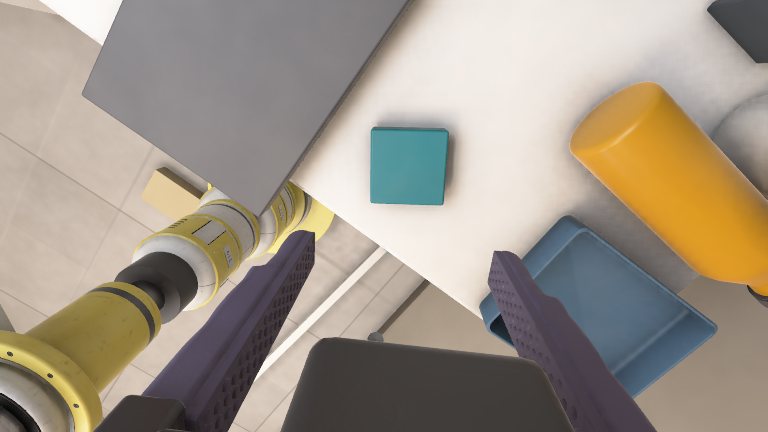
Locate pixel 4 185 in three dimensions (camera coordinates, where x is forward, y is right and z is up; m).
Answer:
(1.244, -1.305, 0.105)

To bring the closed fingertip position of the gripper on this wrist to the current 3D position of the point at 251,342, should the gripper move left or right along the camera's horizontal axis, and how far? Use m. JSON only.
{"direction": "left", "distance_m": 0.044}

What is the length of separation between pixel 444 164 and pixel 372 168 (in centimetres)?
5.6

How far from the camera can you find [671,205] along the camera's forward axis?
0.810ft

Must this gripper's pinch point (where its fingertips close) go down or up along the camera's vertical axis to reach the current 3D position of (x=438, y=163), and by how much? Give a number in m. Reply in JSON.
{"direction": "up", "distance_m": 0.060}

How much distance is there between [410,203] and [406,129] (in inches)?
2.32

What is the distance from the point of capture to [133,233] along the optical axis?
1.283 metres

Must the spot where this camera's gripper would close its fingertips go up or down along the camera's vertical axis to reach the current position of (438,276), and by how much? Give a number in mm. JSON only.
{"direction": "down", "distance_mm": 38}

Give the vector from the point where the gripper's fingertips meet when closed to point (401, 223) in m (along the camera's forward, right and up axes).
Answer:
(0.156, 0.007, 0.012)

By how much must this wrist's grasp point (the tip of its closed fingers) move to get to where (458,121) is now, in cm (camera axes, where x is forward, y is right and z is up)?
(12.5, 5.2, 9.5)

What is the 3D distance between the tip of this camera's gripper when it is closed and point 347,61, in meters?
0.162

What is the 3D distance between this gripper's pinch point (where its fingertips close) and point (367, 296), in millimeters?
1193

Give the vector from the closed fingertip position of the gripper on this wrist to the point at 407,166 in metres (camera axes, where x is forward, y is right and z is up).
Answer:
(0.117, 0.010, 0.058)

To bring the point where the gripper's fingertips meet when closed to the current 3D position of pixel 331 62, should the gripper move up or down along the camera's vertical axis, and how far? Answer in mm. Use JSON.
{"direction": "up", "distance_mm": 129}

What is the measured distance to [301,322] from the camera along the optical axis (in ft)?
4.446

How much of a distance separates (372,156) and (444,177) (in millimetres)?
59

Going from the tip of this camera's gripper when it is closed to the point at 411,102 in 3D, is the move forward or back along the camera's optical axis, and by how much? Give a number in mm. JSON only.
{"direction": "forward", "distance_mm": 122}

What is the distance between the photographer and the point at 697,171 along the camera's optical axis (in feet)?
0.766

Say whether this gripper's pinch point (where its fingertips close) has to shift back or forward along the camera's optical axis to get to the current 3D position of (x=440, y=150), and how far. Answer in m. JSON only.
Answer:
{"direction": "forward", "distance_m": 0.112}

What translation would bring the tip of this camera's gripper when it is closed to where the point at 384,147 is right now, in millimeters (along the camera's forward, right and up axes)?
(113, -8, 72)
